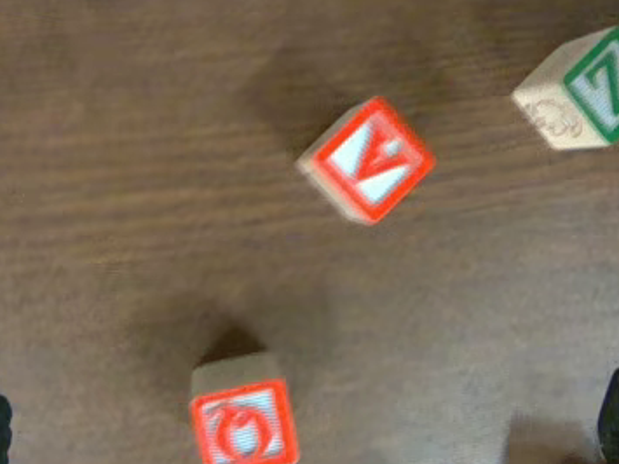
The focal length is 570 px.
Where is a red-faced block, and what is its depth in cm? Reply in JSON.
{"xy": [244, 433], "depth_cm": 18.2}
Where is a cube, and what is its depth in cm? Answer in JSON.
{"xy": [593, 86], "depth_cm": 19.3}
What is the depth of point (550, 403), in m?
0.232
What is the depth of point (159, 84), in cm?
20.2
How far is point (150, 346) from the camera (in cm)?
20.7
